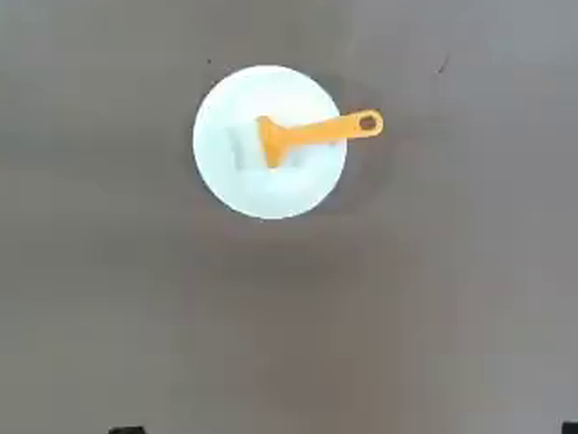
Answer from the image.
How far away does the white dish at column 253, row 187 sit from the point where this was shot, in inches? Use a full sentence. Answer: In camera coordinates, the white dish at column 253, row 187 has a depth of 22.9 inches.
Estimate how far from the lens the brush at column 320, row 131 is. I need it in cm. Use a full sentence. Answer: The brush at column 320, row 131 has a depth from the camera of 54.9 centimeters.
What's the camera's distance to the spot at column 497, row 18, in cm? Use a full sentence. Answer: The z-distance from the camera to the spot at column 497, row 18 is 53.9 centimeters.
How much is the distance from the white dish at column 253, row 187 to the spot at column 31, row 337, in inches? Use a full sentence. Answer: Measured point to point, the white dish at column 253, row 187 and the spot at column 31, row 337 are 10.0 inches apart.
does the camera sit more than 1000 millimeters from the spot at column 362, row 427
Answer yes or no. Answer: no
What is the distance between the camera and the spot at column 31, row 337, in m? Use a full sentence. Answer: The spot at column 31, row 337 appears at a camera distance of 0.672 meters.
